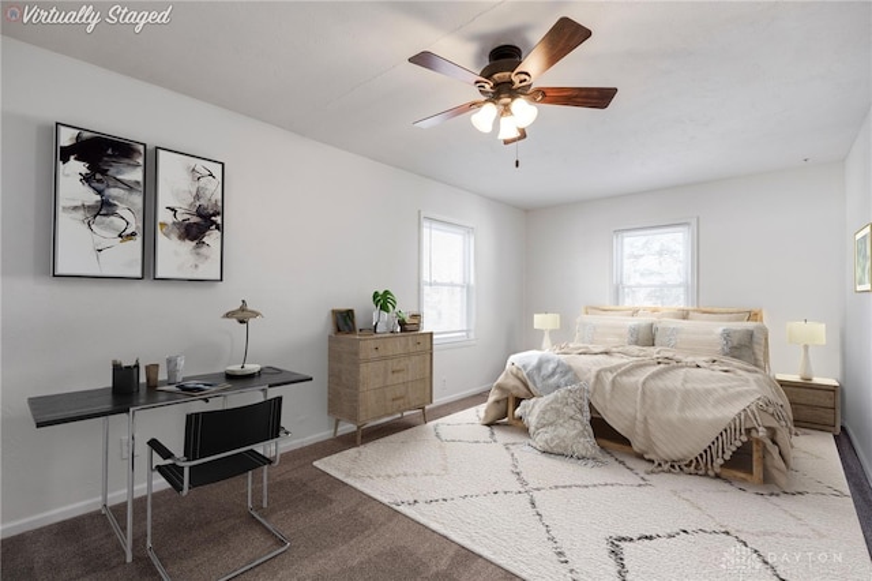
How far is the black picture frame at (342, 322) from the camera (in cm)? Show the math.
Edge pixels: (332, 321), (356, 321)
True span ≈ 22.3 cm
Span in the image = 356 - 332 = 24 px
Focal length ≈ 430 px
Depth = focal length × true span / span in the image = 430 × 22.3 / 24 = 399.5 cm
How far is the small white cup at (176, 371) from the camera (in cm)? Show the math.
Edge pixels: (175, 355), (175, 384)
True span ≈ 17.8 cm
Span in the image = 384 - 355 = 29 px
Depth = focal length × true span / span in the image = 430 × 17.8 / 29 = 263.9 cm
